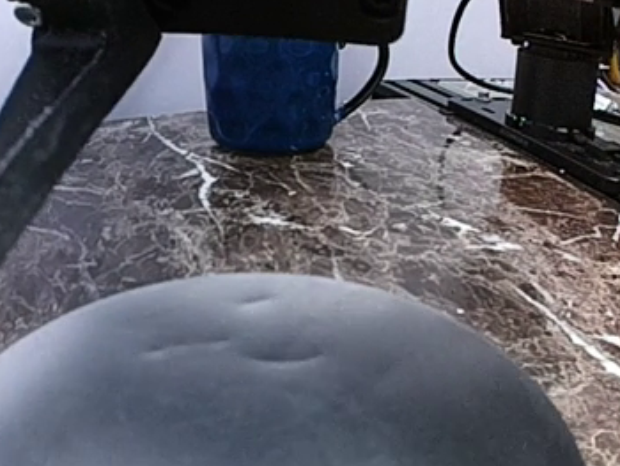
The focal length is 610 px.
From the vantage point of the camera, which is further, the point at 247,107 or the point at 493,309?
the point at 247,107

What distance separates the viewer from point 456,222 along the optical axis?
0.974 ft

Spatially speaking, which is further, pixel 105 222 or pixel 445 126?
pixel 445 126

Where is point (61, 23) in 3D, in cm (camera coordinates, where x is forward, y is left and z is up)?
(10.0, 4.4, 3.9)

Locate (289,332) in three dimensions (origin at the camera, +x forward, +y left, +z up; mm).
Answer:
(84, 3, -14)

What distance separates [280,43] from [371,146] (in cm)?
9.5

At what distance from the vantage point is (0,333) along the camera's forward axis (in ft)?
0.647

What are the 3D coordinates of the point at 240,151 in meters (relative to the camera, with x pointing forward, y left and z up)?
(0.384, 0.044, 0.052)

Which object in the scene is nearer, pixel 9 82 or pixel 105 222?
pixel 105 222

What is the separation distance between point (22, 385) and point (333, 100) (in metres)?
0.339

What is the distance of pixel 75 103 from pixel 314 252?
0.177m

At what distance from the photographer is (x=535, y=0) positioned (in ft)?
1.188

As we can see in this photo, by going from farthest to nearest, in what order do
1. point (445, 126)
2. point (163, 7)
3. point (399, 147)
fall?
point (445, 126)
point (399, 147)
point (163, 7)

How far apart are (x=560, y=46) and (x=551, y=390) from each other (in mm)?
280

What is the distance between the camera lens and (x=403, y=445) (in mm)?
67

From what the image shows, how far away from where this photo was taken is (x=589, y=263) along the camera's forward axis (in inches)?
10.37

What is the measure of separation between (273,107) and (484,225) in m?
0.149

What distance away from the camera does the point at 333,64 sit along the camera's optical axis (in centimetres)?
37.8

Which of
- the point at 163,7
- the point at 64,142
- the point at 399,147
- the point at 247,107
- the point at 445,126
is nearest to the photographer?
the point at 64,142

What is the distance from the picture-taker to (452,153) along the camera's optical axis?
0.400m

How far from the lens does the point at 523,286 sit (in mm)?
242

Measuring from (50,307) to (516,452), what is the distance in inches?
7.59

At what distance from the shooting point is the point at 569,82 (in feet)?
1.300
